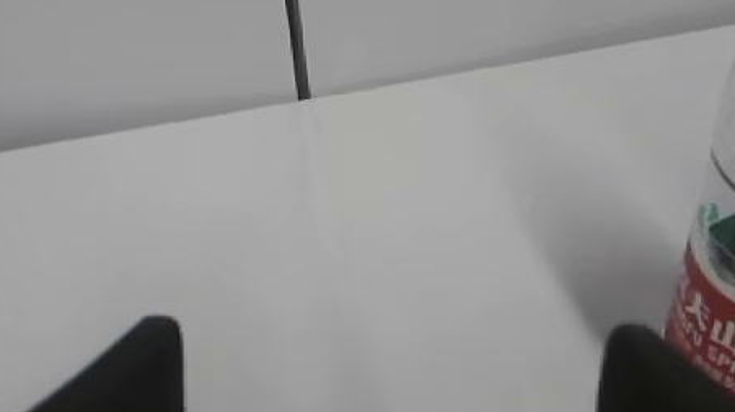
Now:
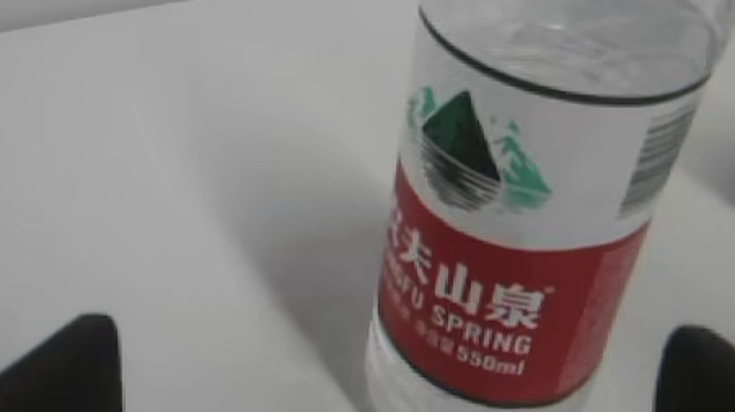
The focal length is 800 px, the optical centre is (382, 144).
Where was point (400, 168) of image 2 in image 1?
[689, 249]
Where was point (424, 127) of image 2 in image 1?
[710, 228]
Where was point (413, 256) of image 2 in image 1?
[695, 310]
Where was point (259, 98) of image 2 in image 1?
[571, 149]
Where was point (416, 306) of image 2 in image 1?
[696, 344]
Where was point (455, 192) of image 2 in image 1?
[729, 274]
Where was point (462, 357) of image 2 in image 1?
[728, 384]
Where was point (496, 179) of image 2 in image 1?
out of view
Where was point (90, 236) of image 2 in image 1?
[450, 252]
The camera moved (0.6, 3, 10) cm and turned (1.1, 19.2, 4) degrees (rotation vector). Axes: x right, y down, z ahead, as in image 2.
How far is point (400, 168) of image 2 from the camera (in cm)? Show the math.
Same point in image 1: (689, 249)
Lens distortion: small
With the camera's turn undone = (689, 249) rotated by (-1.1, -19.2, -4) degrees = (414, 246)
Disparity in y = 246 − 168 = 78 px
Pixels from centre = 246 − 144 = 102 px
Depth = (focal length × move down − pixels from centre × move ahead) ÷ disparity = (800 × 3 − 102 × 10) ÷ 78 = (2400 − 1020) ÷ 78 = 1380 ÷ 78 = 17.7 cm
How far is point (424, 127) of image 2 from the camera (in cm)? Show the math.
Same point in image 1: (710, 228)
Lens distortion: small
With the camera's turn undone = (710, 228) rotated by (-1.1, -19.2, -4) degrees = (431, 224)
Disparity in y = 224 − 127 = 97 px
Pixels from centre = 224 − 144 = 80 px
Depth = (focal length × move down − pixels from centre × move ahead) ÷ disparity = (800 × 3 − 80 × 10) ÷ 97 = (2400 − 800) ÷ 97 = 1600 ÷ 97 = 16.5 cm
